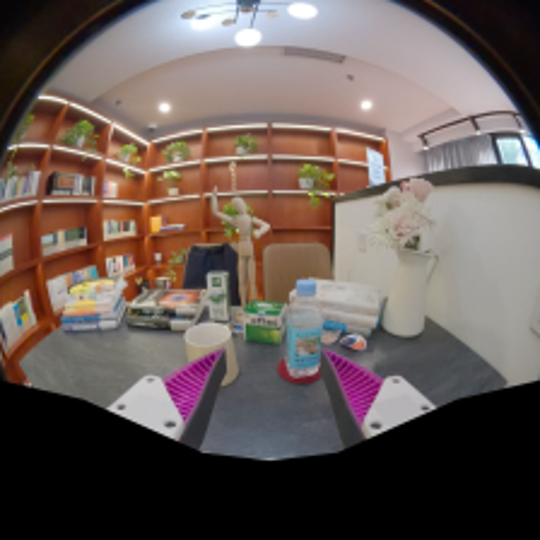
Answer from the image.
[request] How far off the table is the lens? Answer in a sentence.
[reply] It's 26.6 cm up.
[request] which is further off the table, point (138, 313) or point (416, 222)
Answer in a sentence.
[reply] It's point (416, 222).
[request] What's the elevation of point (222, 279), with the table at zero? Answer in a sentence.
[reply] It's 11.7 cm up.
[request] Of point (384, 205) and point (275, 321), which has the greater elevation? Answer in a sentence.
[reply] It's point (384, 205).
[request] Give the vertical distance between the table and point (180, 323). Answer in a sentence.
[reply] Its height is 2.0 cm.
